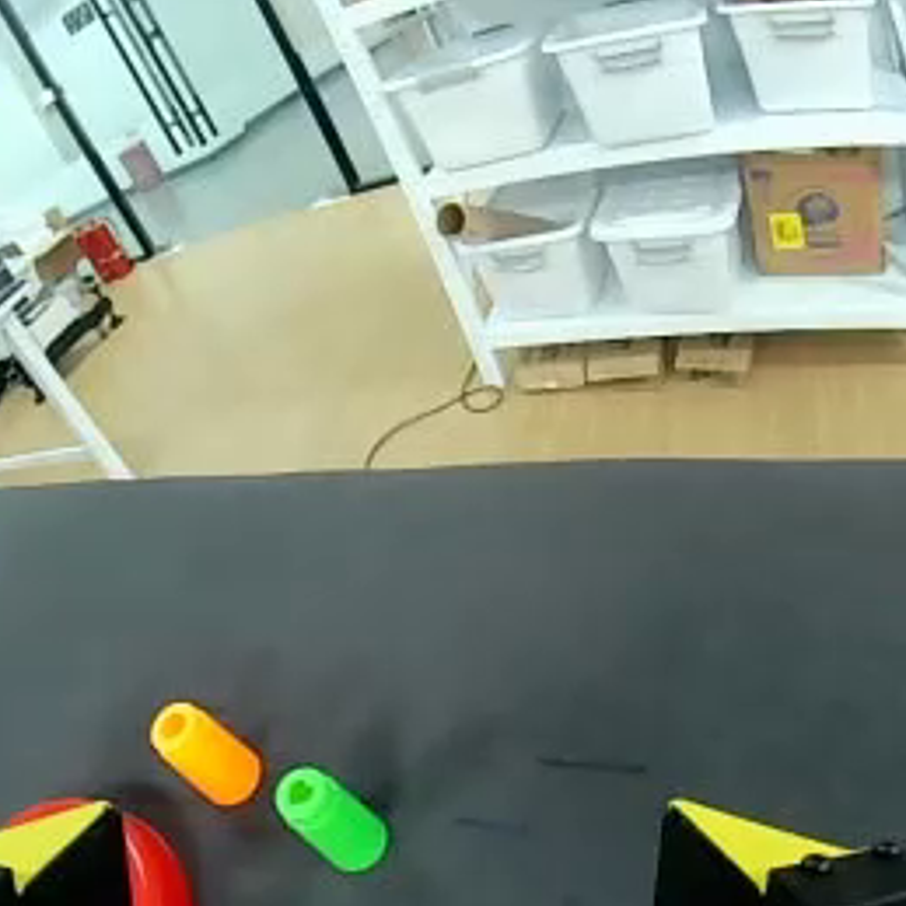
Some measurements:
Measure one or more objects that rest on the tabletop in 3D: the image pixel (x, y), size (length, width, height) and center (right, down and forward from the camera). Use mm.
- green plastic cup: [316, 806]; [26, 26, 50]; [-46, 148, 265] mm
- orange plastic cup: [194, 743]; [32, 28, 51]; [-112, 142, 311] mm

